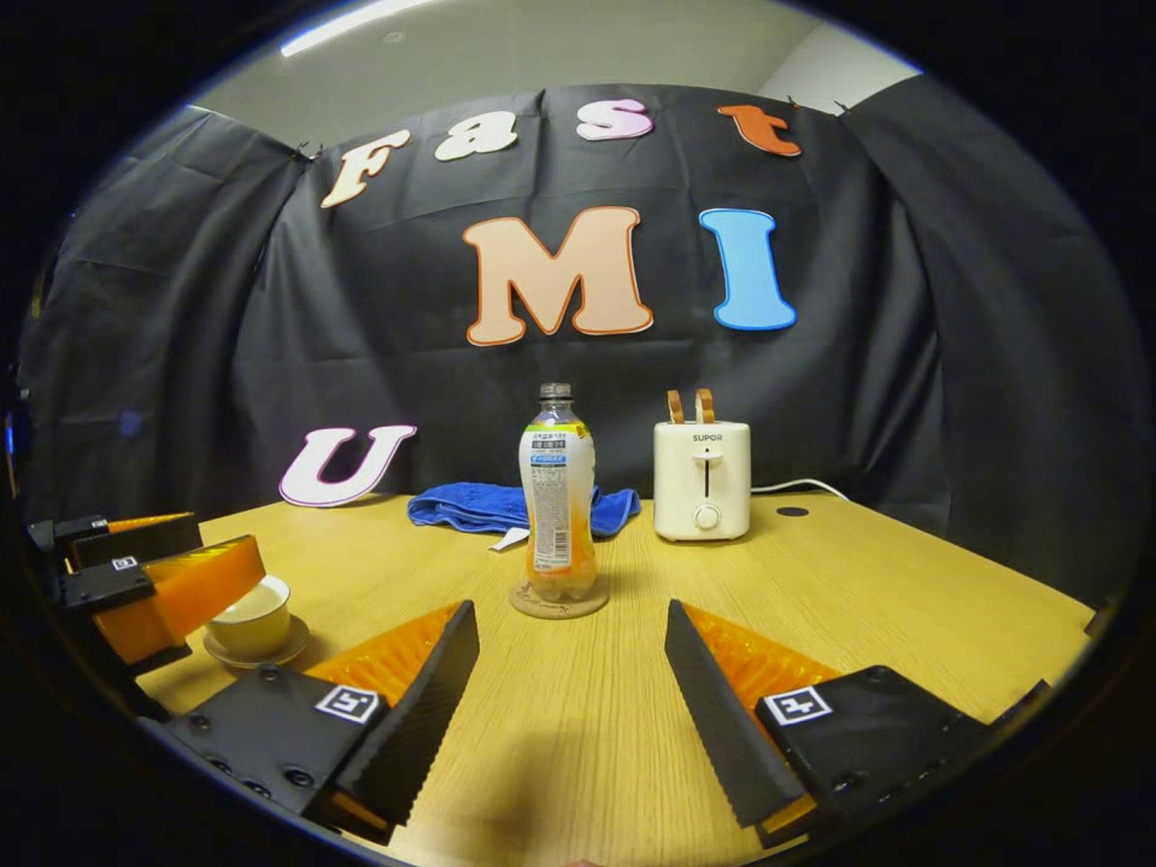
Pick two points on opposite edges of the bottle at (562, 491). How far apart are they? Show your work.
Real size: about 5.5 cm
Opposite edges: (525, 492), (592, 491)
Size in the image = sqrt((592 - 525)^2 + (492 - 491)^2) = 67 px
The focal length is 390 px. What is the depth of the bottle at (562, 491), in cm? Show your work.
Depth = focal length * real size / size in the image = 390 * 5.5 / 67 = 32.0 cm
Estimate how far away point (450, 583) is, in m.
0.379
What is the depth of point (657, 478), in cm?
49.9
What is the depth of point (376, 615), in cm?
28.9
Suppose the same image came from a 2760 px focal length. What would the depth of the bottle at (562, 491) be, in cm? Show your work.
Depth = focal length * real size / size in the image = 2760 * 5.5 / 67 = 226.6 cm
